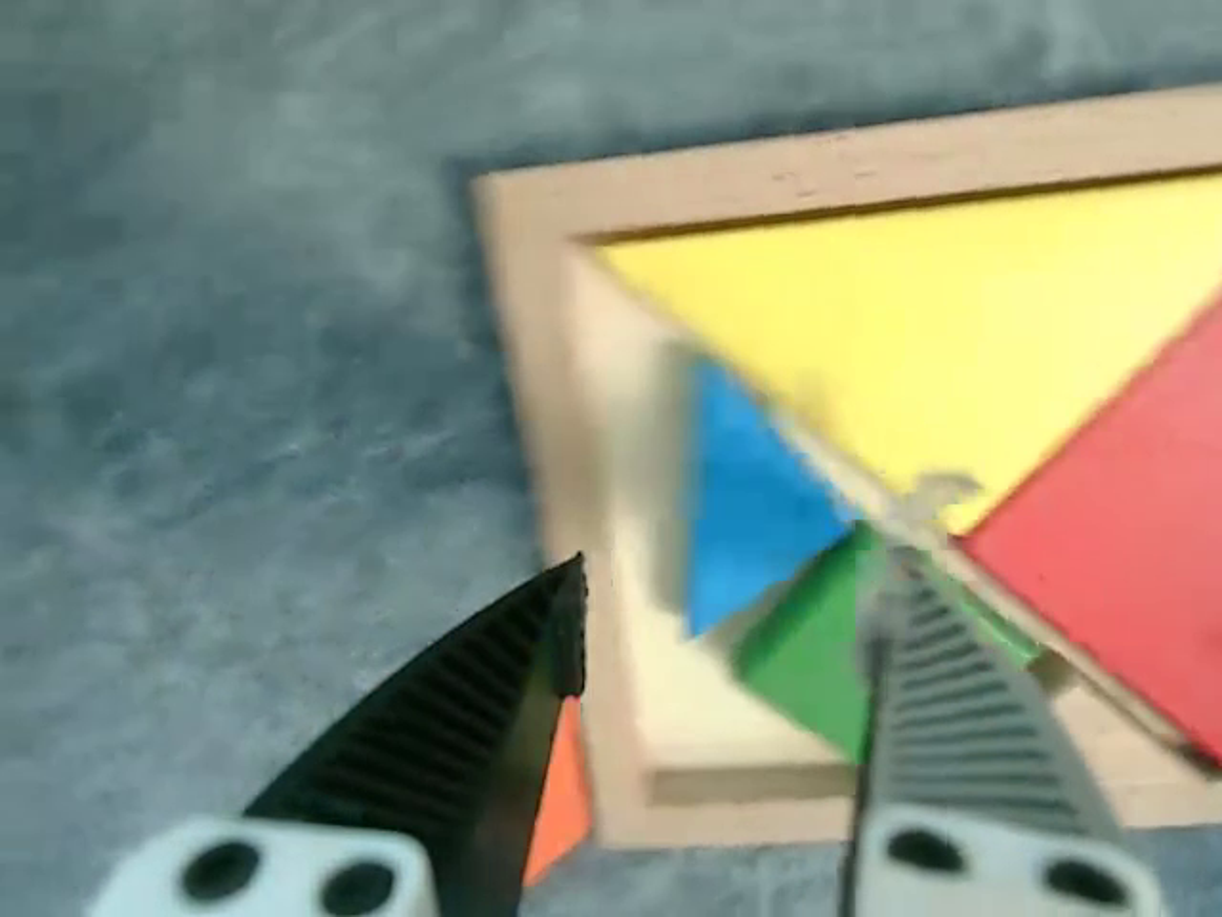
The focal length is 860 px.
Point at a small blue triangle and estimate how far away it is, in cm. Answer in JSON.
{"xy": [766, 514], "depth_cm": 13.4}
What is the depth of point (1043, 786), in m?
0.080
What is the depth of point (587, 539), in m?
0.140
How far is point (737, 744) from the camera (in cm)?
15.8
